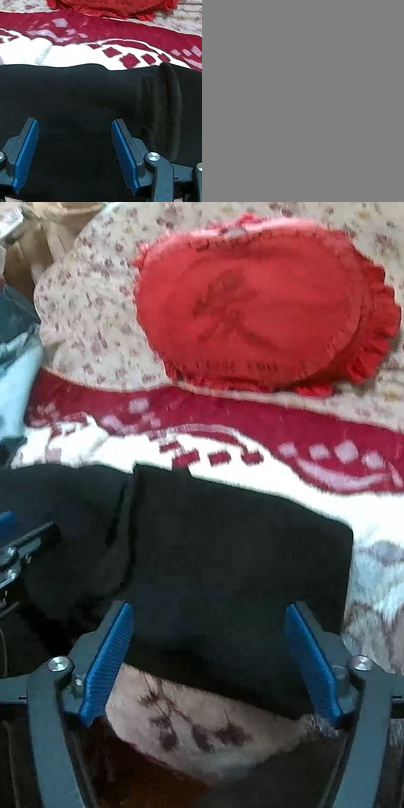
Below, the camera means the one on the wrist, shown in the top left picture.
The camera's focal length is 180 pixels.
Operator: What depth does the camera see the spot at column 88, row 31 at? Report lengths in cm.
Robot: ~28.9 cm
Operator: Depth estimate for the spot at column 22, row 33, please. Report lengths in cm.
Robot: ~27.4 cm
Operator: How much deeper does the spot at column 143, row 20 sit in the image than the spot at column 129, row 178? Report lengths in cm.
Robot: ~34.8 cm
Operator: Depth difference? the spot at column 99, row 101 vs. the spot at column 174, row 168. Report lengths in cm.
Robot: ~8.8 cm
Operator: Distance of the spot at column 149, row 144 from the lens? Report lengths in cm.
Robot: ~15.4 cm
